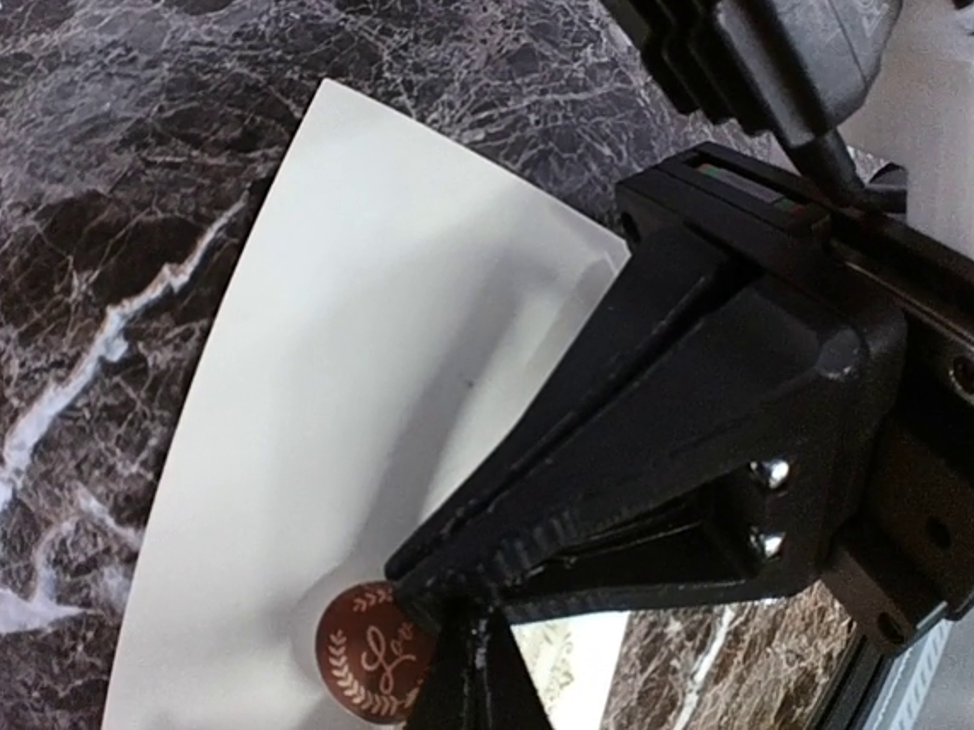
### Shift needed to aim at the round brown-red sticker near (372, 654), excluding any forward motion? Tell me briefly.
I'd say 0.018 m left and 0.002 m down.

